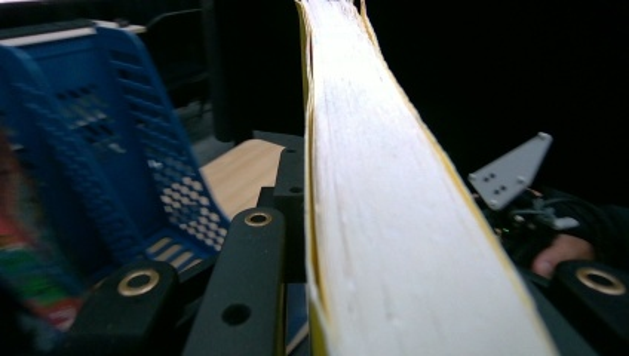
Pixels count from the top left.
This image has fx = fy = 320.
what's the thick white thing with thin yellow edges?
it looks like a book seen edge-on, with its pages pressed together between yellow covers.

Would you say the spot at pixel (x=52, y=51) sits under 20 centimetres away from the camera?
No.

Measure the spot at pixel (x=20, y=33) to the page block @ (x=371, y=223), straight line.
~194.4 centimetres.

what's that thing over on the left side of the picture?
it's a blue plastic basket or crate with holes in its sides.

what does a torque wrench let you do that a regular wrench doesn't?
it lets you tighten a bolt to a specific torque so it's not too loose or too tight.

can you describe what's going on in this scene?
a thick book with yellow covers is seen edge-on between the black parts of a gripper. a blue plastic basket sits on the left, and part of a hand shows near a metal bracket on the right. the background is mostly dark.

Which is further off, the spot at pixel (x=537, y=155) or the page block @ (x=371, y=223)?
The spot at pixel (x=537, y=155).

